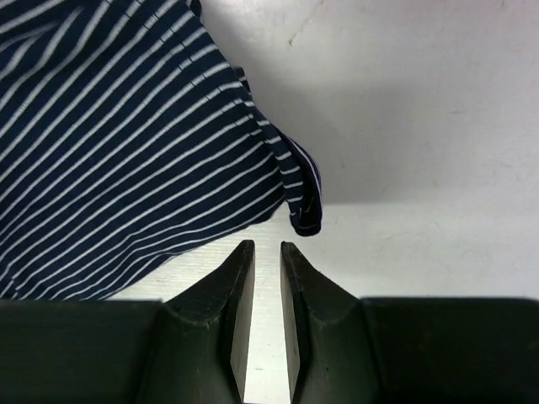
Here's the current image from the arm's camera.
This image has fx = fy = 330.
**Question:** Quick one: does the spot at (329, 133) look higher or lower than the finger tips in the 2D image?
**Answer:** higher

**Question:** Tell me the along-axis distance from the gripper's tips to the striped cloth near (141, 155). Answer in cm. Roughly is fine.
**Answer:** 3

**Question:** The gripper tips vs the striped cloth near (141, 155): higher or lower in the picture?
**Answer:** lower

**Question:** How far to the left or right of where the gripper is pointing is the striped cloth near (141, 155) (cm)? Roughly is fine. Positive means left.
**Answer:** 6

